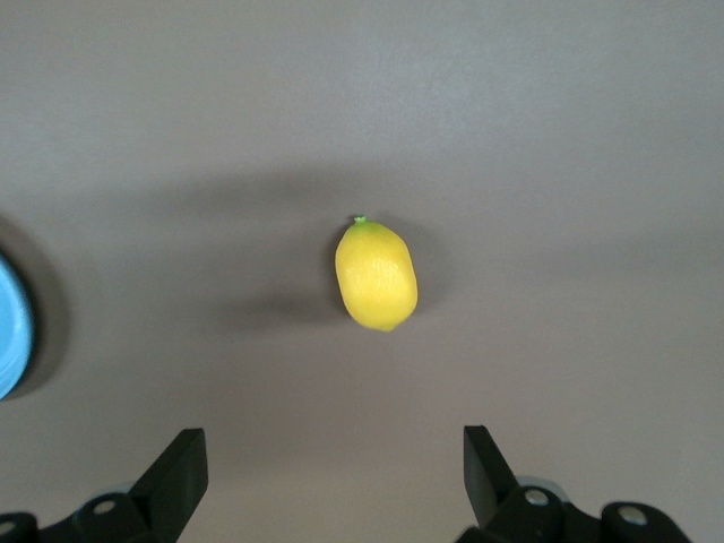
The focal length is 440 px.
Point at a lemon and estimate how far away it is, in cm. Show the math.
Position in the image: (373, 263)
Opposite edges: (361, 216), (390, 331)
Size in the image = sqrt((390 - 361)^2 + (331 - 216)^2) = 119 px
True size: about 9.2 cm
Depth = focal length * true size / size in the image = 440 * 9.2 / 119 = 34.0 cm
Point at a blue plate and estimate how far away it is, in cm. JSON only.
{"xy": [16, 311], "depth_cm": 37.3}
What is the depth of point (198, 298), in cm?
38.3
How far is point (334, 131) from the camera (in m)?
0.34
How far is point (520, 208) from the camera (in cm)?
35.8
